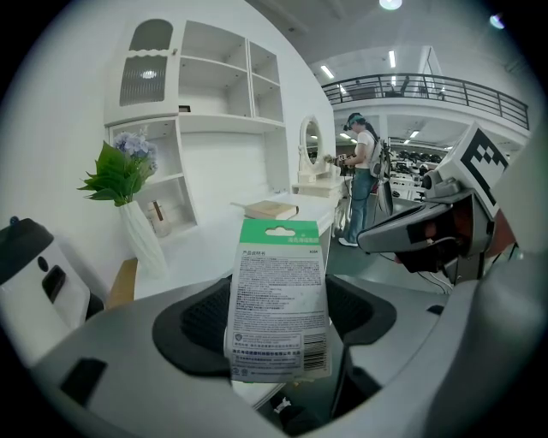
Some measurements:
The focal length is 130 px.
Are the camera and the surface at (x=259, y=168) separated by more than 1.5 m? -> No
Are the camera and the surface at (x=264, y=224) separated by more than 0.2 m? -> No
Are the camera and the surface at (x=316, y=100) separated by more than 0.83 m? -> Yes
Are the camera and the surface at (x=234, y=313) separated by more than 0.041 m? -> Yes
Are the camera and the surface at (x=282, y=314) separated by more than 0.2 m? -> No
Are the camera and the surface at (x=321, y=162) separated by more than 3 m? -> No
